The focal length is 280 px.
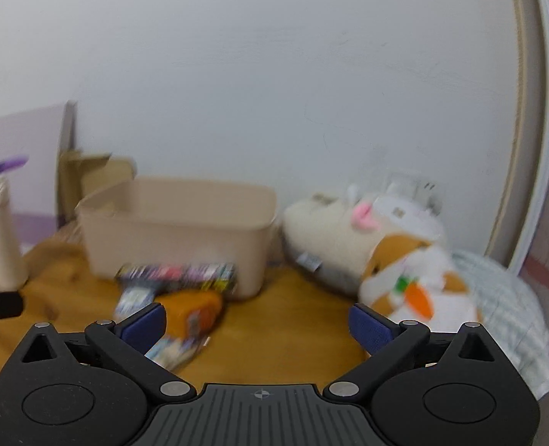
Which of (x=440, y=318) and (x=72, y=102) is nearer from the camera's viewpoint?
(x=440, y=318)

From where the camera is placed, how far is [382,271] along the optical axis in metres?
0.29

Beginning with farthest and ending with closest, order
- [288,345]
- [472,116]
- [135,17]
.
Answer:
1. [472,116]
2. [135,17]
3. [288,345]

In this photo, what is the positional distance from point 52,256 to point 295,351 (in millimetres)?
468

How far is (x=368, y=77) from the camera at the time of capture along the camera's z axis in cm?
55.3

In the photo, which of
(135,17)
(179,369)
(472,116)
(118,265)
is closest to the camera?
(179,369)

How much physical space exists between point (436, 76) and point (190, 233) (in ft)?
2.11

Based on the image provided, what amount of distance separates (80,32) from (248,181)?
2.056 ft

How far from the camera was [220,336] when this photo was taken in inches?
12.82

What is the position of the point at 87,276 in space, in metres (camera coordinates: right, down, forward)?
(-0.305, 0.084, 0.390)

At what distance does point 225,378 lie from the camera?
0.870 ft

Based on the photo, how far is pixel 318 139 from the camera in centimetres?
60.9

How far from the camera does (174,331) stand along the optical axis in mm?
278

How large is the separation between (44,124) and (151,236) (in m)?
0.56

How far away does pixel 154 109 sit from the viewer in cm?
58.6

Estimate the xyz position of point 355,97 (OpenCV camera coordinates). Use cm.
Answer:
(18.0, -27.8, 57.2)

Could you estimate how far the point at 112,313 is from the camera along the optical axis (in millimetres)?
325

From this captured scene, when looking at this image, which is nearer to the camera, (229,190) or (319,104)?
(229,190)

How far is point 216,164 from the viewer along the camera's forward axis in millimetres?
634

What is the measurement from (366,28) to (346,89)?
0.532 feet

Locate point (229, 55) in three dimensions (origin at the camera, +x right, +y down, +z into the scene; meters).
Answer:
(-0.093, -0.367, 0.543)

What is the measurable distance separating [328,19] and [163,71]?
0.39 m

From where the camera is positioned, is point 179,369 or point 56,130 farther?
point 56,130
